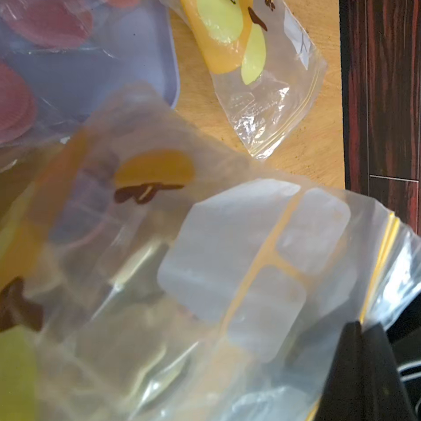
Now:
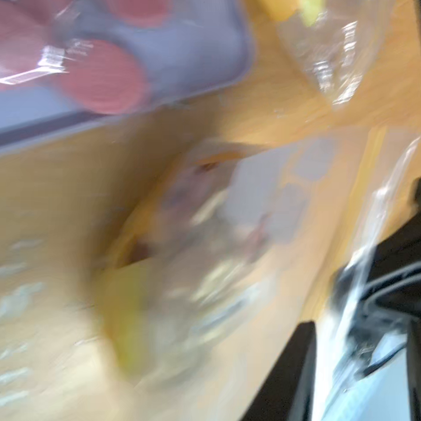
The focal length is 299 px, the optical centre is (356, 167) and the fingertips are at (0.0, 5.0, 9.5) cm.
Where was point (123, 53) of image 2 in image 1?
[7, 74]
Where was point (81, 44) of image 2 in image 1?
out of view
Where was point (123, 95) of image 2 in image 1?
out of view
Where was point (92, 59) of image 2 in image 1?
out of view
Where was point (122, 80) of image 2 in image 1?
out of view
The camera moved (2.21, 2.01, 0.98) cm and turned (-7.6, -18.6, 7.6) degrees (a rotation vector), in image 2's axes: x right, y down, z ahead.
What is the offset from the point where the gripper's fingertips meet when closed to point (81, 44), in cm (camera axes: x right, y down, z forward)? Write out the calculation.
In image 1: out of view, so can't triangulate
Estimated depth ≈ 18.5 cm
Right of the camera ≈ -17.1 cm
Down from the camera ≈ -7.2 cm
Offset = (right, down, depth) - fingertips = (-17.1, -7.2, 18.5) - (0.0, 5.0, 9.5) = (-17.1, -12.2, 9.0) cm
Between the fingers? no
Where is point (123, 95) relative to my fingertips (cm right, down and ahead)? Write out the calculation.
In image 1: out of view, so can't triangulate
Estimated depth ≈ 19.8 cm
Right of the camera ≈ -15.5 cm
Down from the camera ≈ -4.5 cm
Offset = (right, down, depth) - fingertips = (-15.5, -4.5, 19.8) - (0.0, 5.0, 9.5) = (-15.5, -9.5, 10.3) cm
Between the fingers? no
